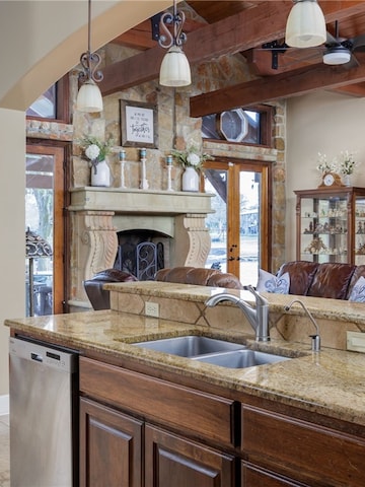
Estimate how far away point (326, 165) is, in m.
7.789
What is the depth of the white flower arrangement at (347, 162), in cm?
760.9
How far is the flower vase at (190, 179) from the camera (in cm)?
732.8
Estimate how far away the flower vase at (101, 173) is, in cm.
655.1
